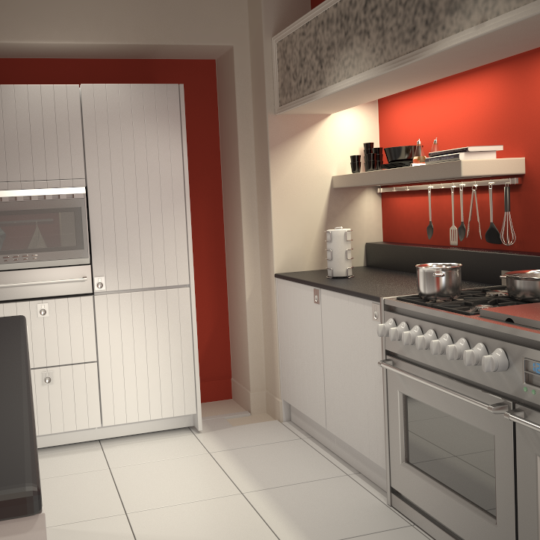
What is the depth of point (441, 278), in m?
2.94
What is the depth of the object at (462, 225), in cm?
374.6
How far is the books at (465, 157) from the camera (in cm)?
347.7
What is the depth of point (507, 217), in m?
3.37
